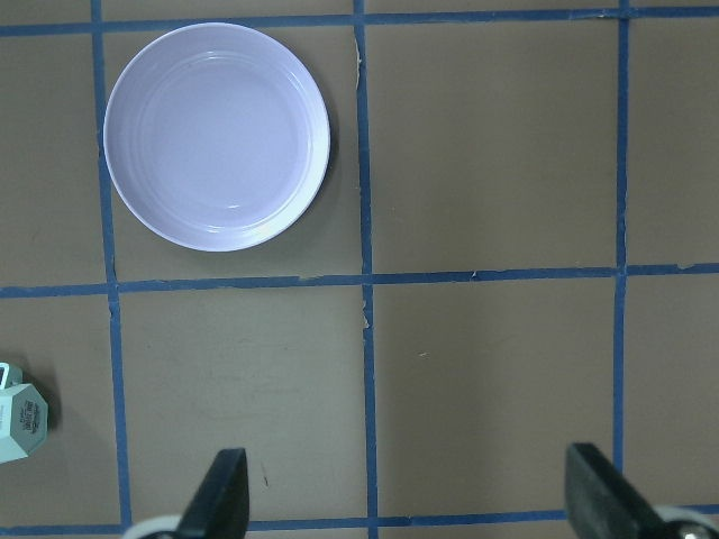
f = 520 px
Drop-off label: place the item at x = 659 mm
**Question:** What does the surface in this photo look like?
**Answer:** It is a flat tan-brown surface marked into a grid with blue tape.

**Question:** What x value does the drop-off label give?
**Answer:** The label gives an x value of 659 mm.

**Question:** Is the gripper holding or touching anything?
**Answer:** No, nothing

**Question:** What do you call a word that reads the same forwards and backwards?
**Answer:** A palindrome

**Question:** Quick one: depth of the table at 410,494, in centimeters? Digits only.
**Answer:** 51.6

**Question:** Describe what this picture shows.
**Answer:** A round white plate sits on a brown surface gridded with blue tape, with a pale green object at the left edge and two dark gripper fingers at the bottom.

